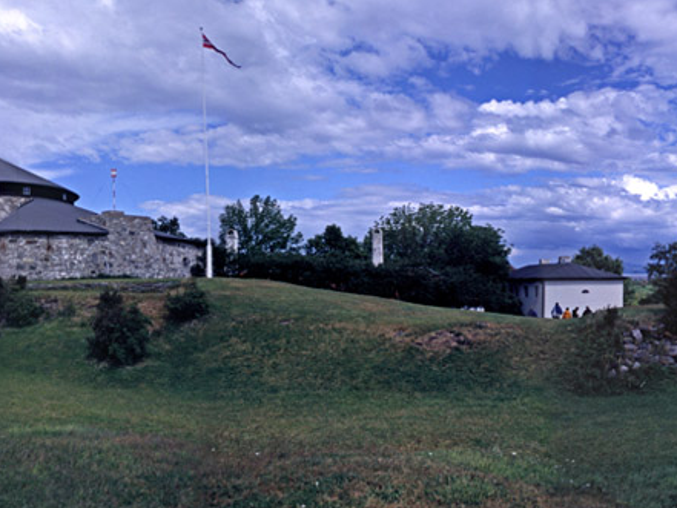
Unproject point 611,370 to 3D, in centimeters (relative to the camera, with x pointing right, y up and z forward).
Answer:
(648, -280, 1715)

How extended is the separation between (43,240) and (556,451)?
1267 inches

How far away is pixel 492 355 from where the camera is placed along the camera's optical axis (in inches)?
740

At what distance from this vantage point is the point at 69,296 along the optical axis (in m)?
27.2

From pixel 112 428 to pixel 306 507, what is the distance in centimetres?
597

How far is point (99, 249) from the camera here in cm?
3780

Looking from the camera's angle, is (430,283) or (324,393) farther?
(430,283)

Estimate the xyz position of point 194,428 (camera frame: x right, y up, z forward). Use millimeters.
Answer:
(-3061, -3656, 13553)

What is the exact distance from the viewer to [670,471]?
10.2 meters

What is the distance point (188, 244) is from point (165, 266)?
3307 mm

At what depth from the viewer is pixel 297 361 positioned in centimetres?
1916

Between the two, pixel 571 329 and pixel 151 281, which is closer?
pixel 571 329

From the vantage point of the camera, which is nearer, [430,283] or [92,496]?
[92,496]

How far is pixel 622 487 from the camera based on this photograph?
9753 millimetres

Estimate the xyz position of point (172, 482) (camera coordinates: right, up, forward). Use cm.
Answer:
(-237, -323, 914)

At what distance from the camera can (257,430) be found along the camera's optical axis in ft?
44.6

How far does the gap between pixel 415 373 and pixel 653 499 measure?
933 cm

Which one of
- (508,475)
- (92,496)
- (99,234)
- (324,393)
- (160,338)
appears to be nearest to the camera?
(92,496)

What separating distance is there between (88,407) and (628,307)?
16.7 m

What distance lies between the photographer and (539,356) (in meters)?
18.6

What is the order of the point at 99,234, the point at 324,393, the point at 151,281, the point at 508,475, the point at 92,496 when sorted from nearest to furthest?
the point at 92,496
the point at 508,475
the point at 324,393
the point at 151,281
the point at 99,234

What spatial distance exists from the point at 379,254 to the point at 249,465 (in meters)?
34.6

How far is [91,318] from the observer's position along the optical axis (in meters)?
24.0
